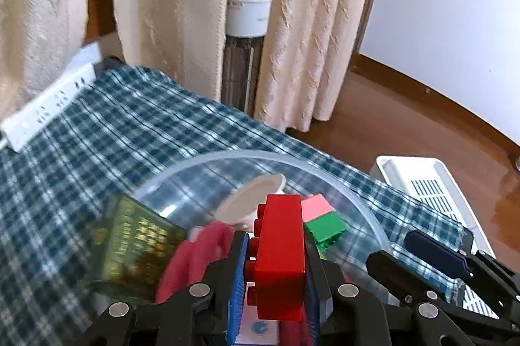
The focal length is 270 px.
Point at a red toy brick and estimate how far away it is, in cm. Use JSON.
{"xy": [279, 271], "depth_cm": 9.4}
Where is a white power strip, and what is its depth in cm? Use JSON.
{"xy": [45, 110], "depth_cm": 27.9}
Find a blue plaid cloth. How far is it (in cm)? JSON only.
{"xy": [127, 138], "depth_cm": 29.1}
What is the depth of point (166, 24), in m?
0.43
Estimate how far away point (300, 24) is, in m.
0.90
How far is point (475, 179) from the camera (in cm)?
154.6
